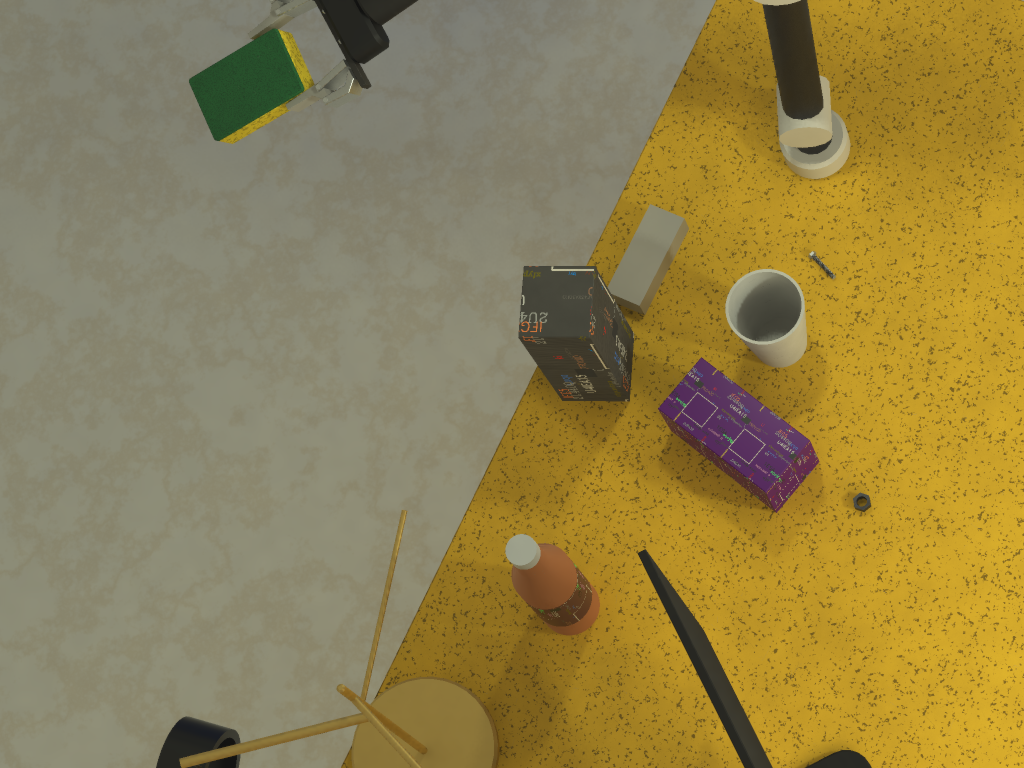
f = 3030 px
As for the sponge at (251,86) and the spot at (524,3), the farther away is the spot at (524,3).
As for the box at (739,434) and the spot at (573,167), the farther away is the spot at (573,167).
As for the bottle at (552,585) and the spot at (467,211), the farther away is the spot at (467,211).
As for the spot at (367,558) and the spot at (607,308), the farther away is the spot at (367,558).
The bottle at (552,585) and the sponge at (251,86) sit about 0.56 m from each other.
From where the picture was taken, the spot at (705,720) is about 2.98 m away.
